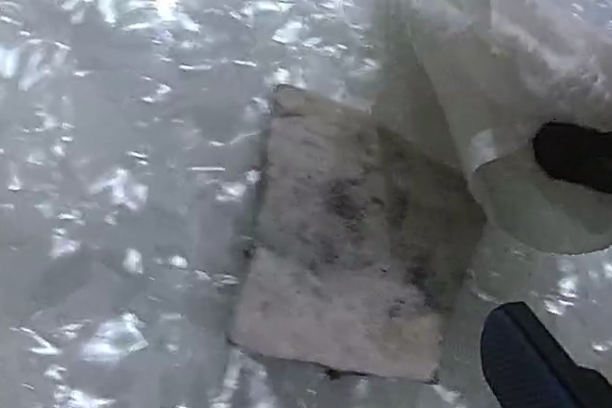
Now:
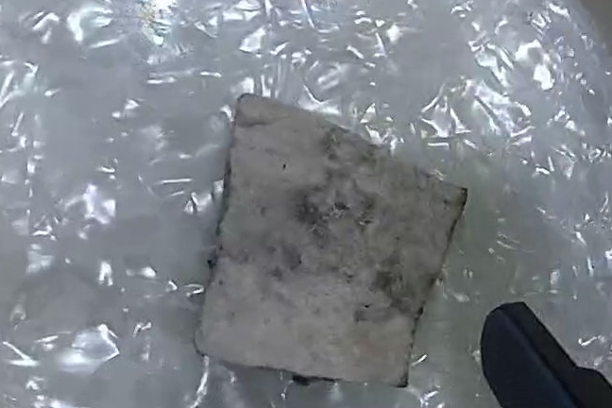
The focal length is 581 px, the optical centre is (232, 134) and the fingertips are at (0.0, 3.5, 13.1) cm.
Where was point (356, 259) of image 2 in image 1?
[391, 254]
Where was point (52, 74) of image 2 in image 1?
[82, 55]
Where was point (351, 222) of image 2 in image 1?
[387, 217]
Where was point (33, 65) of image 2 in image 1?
[63, 45]
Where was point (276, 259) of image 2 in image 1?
[312, 252]
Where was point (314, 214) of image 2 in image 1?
[350, 208]
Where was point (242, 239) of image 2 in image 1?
[278, 230]
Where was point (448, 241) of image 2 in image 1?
[476, 240]
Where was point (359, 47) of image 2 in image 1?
[393, 45]
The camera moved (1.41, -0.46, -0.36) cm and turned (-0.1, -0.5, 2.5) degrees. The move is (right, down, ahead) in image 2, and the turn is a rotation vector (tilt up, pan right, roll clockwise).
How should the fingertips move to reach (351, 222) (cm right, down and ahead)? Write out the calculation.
In image 1: (387, 217)
Lens distortion: small
Without the rotation = (387, 217) rotated by (0.1, 0.5, -2.5) degrees = (396, 209)
Parallax in x = 396 - 351 = 45 px
Pixels from centre = 396 - 232 = 164 px
Depth = (focal length · move right - pixels from centre · move ahead) / parallax = (581 · 1.41 - 164 · (-0.36)) / 45 = (819.21 - (-59.04)) / 45 = 878.25 / 45 = 19.5 cm
Right of the camera = (x - centre x) · depth / focal length = (351 - 232) · 19.5 / 581 = 4.0 cm
Down from the camera = (y - centre y) · depth / focal length = (222 - 134) · 19.5 / 581 = 3.0 cm
Offset = (right, down, depth) - fingertips = (4.0, 3.0, 19.5) - (0.0, 3.5, 13.1) = (4.0, -0.5, 6.4) cm
If I closed now, would that point be between the fingertips? no
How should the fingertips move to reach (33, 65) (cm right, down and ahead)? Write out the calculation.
In image 1: (63, 45)
Lens distortion: too large to triangulate
Depth ≈ 21.7 cm
Right of the camera ≈ -7.8 cm
Down from the camera ≈ -2.7 cm
Offset = (right, down, depth) - fingertips = (-7.8, -2.7, 21.7) - (0.0, 3.5, 13.1) = (-7.8, -6.2, 8.6) cm
If I closed now, would that point be between the fingertips? no
